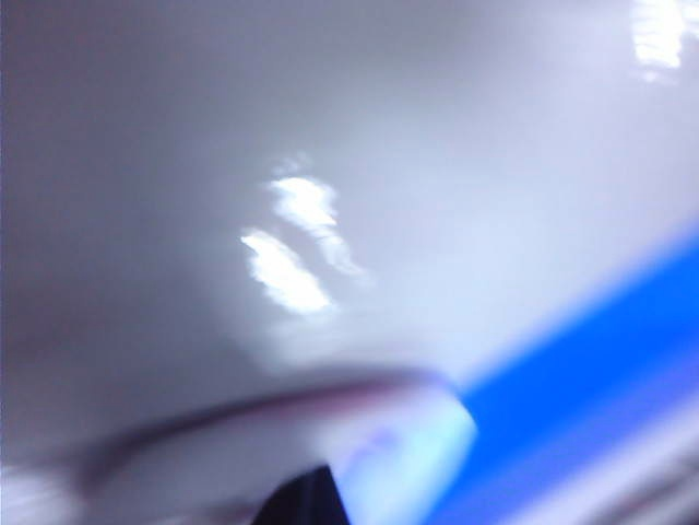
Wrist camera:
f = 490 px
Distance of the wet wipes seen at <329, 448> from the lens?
Somewhere near 10.2 centimetres.
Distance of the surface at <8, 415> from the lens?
Somewhere near 7.1 centimetres.
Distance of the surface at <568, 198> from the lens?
Somewhere near 9.1 centimetres.
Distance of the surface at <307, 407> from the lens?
Somewhere near 9.5 centimetres.
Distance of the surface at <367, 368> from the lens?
Somewhere near 9.7 centimetres.
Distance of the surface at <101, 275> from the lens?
Somewhere near 6.4 centimetres.
